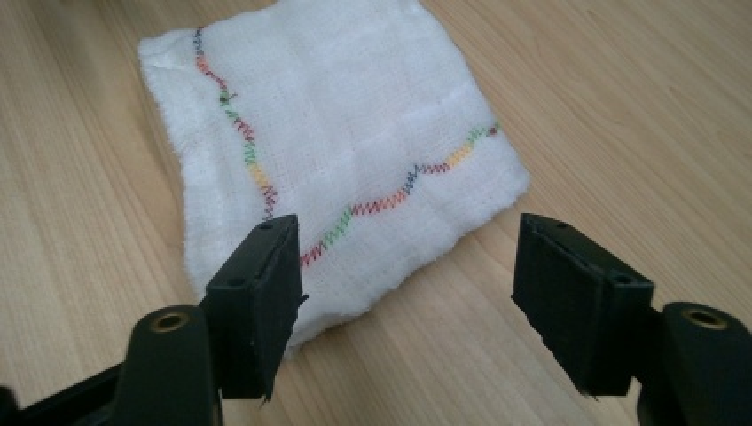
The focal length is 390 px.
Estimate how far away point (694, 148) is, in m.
0.23
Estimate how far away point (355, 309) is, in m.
0.13
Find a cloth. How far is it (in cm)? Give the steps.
Location: (332, 126)
Endpoints: (185, 201), (492, 116)
Apparent size = √((492 - 185)² + (201 - 116)²) = 319 px
Physical size ≈ 12.6 cm
Depth = focal length × physical size / apparent size = 390 × 12.6 / 319 = 15.4 cm
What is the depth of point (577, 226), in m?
0.18
